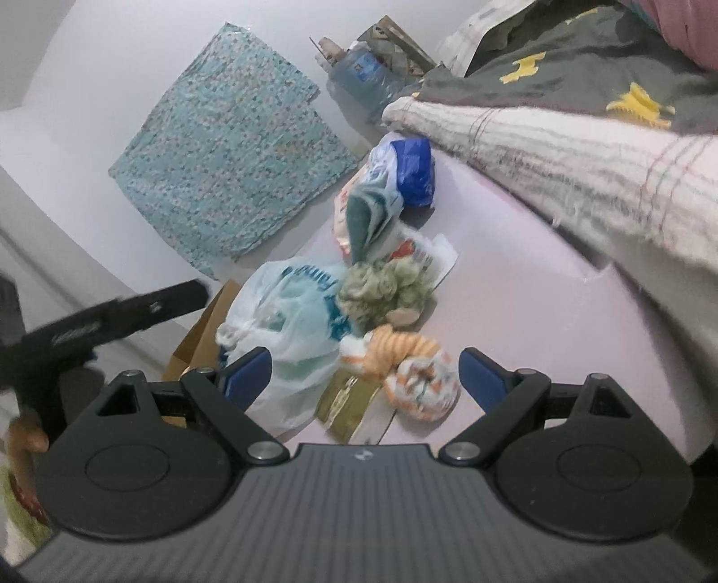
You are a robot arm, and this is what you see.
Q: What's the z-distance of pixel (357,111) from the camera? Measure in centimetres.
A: 164.1
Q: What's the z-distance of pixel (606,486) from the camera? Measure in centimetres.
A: 4.0
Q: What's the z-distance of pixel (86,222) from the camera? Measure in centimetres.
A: 160.0
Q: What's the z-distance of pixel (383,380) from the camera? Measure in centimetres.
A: 23.3
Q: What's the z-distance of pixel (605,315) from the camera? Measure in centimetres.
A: 15.9
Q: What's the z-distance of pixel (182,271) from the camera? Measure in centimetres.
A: 192.6
